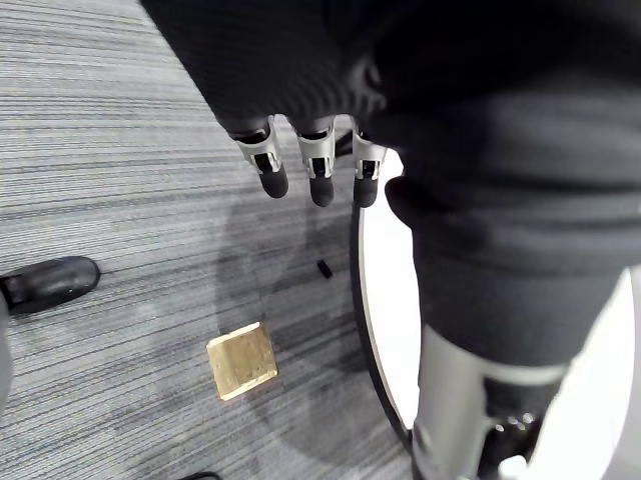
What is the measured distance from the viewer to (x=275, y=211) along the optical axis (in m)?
0.591

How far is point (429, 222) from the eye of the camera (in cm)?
7.0

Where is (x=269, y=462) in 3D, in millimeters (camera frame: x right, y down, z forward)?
(-102, 371, 528)

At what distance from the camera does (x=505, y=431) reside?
9.2cm

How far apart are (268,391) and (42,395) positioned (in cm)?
32.5

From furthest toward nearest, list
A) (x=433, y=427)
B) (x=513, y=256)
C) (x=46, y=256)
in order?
(x=46, y=256)
(x=433, y=427)
(x=513, y=256)

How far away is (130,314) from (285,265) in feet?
0.865

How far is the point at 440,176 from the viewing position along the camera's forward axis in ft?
0.204

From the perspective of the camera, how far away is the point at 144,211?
0.507 m

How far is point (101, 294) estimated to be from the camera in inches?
18.51

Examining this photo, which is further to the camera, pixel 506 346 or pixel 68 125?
pixel 68 125

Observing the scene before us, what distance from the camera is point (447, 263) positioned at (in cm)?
7.3

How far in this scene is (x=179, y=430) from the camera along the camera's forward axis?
486mm

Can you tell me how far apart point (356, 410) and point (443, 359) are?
60.0 cm

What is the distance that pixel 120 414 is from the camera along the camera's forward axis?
46.2 centimetres

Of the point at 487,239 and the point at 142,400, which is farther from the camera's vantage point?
the point at 142,400

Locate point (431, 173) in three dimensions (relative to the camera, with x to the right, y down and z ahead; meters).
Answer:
(0.021, -0.016, 0.063)

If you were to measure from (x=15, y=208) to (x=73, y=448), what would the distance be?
360mm

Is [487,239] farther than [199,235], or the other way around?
[199,235]

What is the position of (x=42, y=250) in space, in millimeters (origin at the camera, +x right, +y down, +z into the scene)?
(-423, 2, 447)

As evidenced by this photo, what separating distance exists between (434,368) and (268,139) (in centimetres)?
10.9

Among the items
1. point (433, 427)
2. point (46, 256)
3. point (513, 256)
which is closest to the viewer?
point (513, 256)

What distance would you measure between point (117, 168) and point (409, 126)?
0.582 metres
